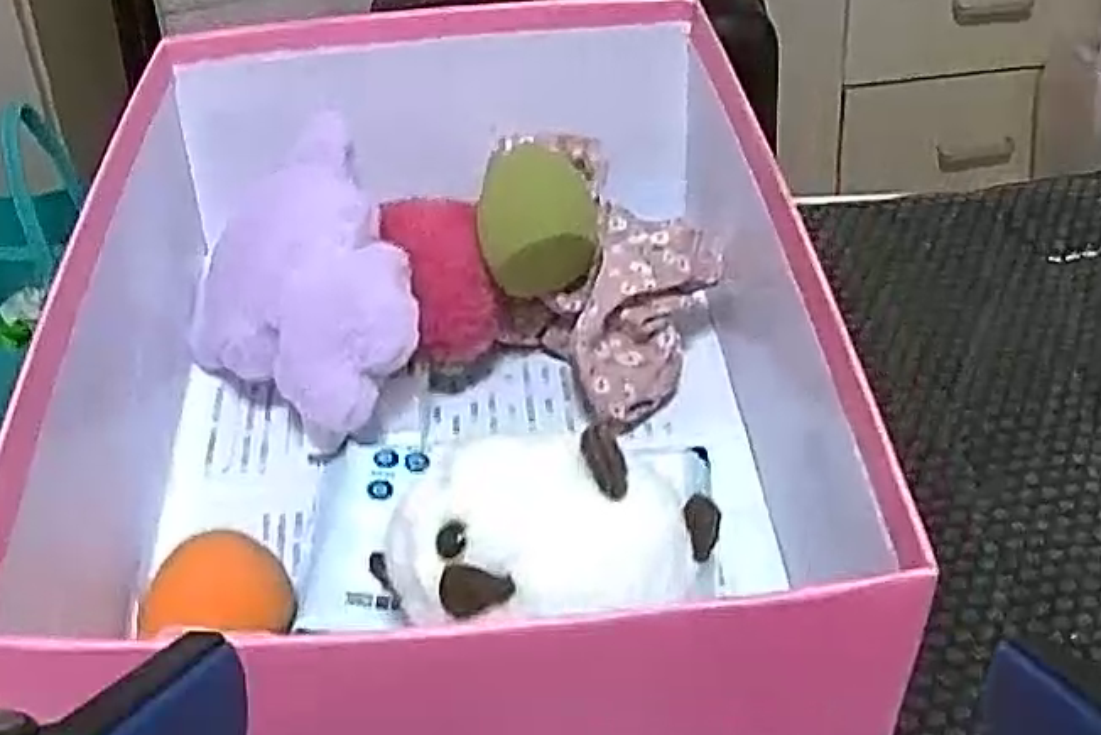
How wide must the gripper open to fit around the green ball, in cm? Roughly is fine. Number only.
4
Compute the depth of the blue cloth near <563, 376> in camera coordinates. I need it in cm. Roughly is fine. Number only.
Not in this picture.
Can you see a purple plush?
Yes.
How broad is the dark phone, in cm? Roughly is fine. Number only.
Dark phone not visible.
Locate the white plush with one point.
<539, 555>
